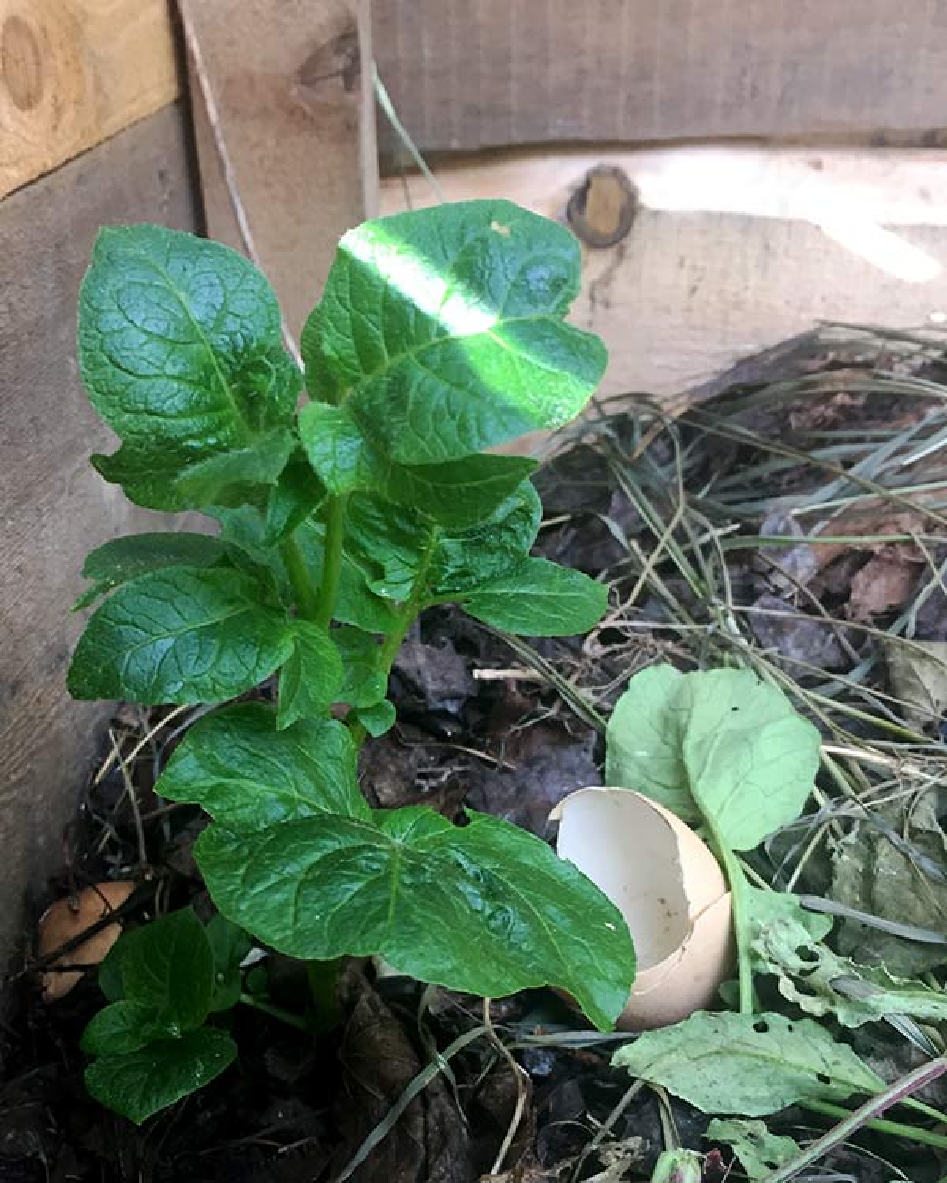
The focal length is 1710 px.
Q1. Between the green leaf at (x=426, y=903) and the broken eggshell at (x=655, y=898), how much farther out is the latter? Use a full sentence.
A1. Subtracting the depth of the green leaf at (x=426, y=903) from that of the broken eggshell at (x=655, y=898) gives 0.086 metres.

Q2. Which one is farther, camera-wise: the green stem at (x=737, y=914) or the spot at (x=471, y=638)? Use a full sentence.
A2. Of the green stem at (x=737, y=914) and the spot at (x=471, y=638), the more distant from the viewpoint is the spot at (x=471, y=638).

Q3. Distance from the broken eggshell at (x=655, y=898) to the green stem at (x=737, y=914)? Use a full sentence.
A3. The estimated distance from the broken eggshell at (x=655, y=898) to the green stem at (x=737, y=914) is 0.019 metres.

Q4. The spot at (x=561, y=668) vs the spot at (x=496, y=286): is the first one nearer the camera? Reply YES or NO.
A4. NO.

